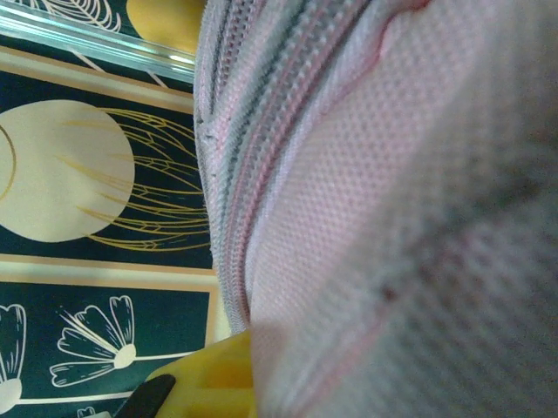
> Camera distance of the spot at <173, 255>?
63.7 centimeters
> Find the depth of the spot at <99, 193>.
60.7 centimeters
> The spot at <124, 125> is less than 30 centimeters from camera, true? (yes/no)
no
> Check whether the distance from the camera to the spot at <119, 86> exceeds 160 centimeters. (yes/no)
no
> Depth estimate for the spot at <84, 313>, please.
56.6 centimeters
